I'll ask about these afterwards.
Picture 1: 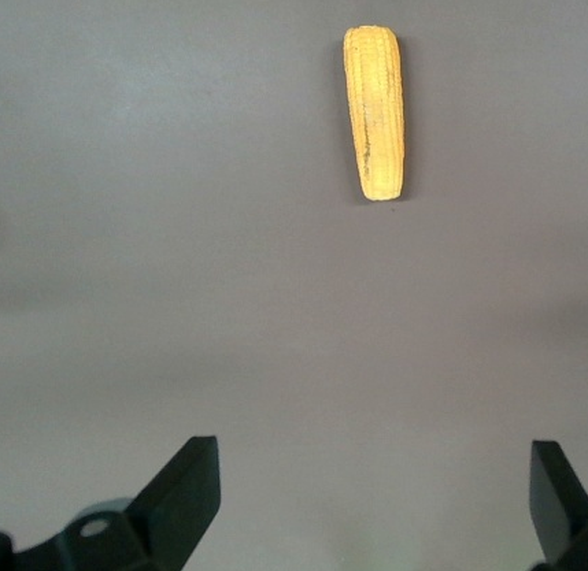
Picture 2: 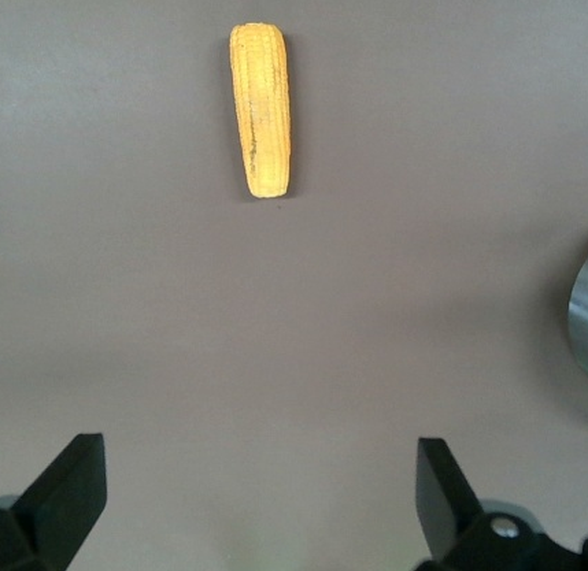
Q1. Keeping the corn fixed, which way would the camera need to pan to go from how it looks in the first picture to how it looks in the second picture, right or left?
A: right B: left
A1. A

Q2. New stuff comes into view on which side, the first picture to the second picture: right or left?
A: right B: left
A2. A

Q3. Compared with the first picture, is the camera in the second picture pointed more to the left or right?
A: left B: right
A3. B

